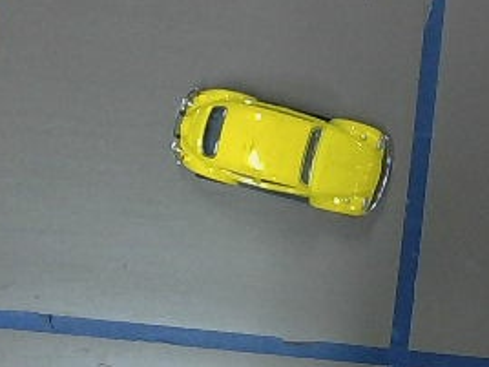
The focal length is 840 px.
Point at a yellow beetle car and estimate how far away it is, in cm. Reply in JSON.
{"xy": [234, 137], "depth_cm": 42.6}
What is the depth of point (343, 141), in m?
0.43
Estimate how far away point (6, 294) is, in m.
0.46
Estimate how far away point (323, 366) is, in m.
0.46
